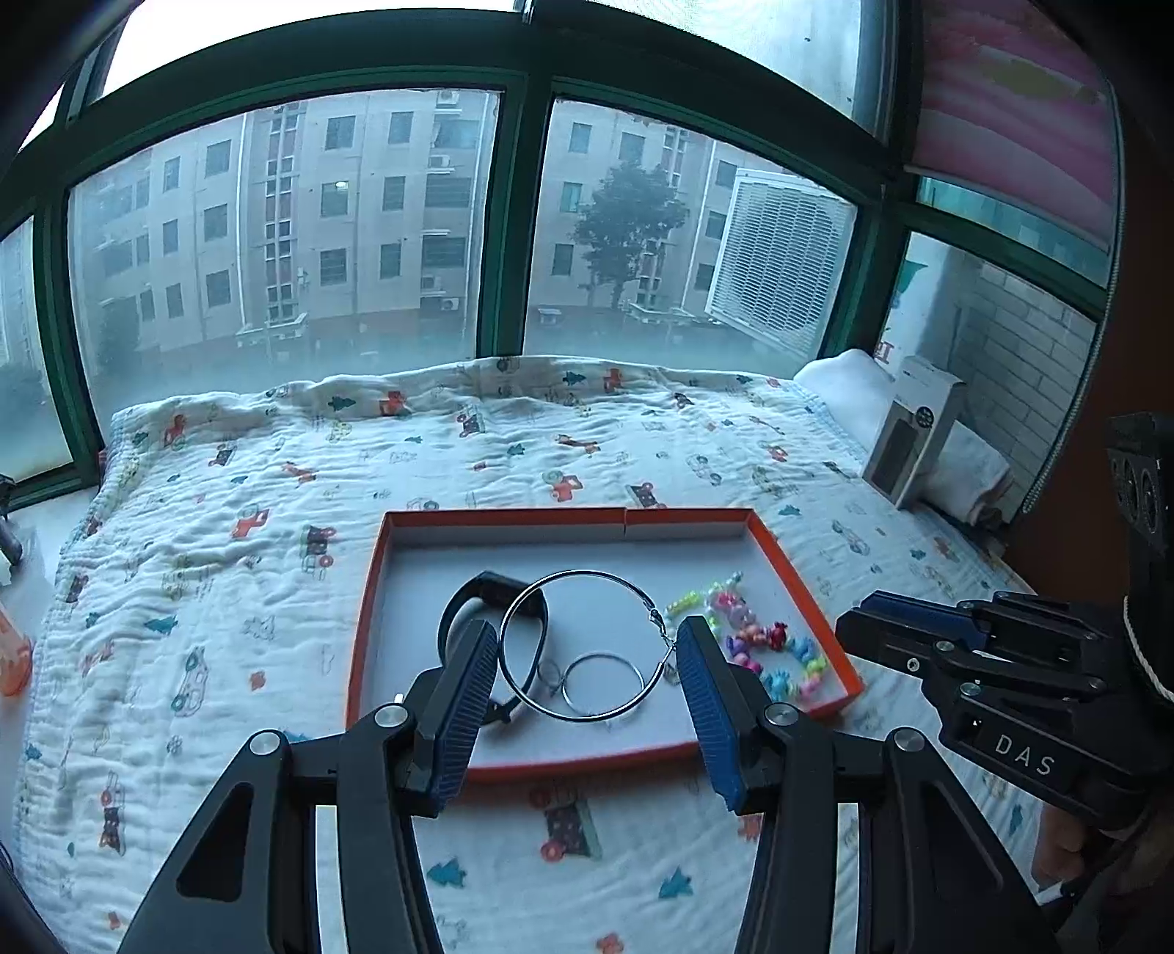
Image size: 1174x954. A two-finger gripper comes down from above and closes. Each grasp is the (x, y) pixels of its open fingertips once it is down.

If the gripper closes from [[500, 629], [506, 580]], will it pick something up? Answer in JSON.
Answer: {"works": true}

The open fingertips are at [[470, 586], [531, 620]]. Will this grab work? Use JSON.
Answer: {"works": false, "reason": "finger_hits_object"}

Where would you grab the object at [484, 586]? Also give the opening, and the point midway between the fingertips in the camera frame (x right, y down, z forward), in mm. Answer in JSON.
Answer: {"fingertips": [[427, 620], [553, 605]], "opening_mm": 84, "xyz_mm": [-62, 66, 281]}

